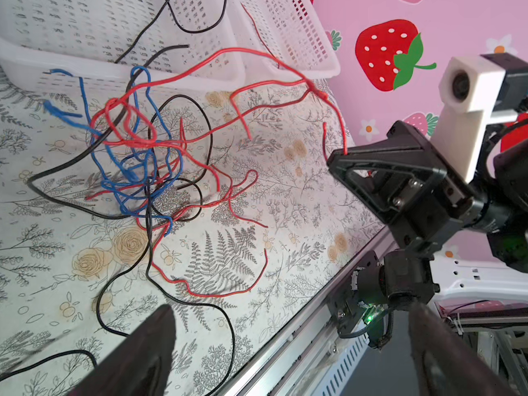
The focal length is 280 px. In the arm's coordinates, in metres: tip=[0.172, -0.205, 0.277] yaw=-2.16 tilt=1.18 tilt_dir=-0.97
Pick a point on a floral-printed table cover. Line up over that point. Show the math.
Floral-printed table cover: at (13, 259)
Where the gripper would land: (99, 342)
Error right in the image ≈ -0.086 m
Error up in the image ≈ 0.058 m
Image right, in the arm's axes = (cos(yaw), sin(yaw)) = (cos(-2.16), sin(-2.16)) = (-0.556, -0.831)
Image up, in the arm's axes = (-sin(yaw), cos(yaw)) = (0.831, -0.556)
Move = error right × image right + error up × image up = -0.086 × (-0.556, -0.831) + 0.058 × (0.831, -0.556) = (0.096, 0.039) m
New position = tip + move = (0.172, -0.205) + (0.096, 0.039) = (0.268, -0.166) m
Length of the move = √(0.096² + 0.039²) = 0.104 m
Already lined up (within 0.02 m)? 0.104 ≥ 0.02, so no
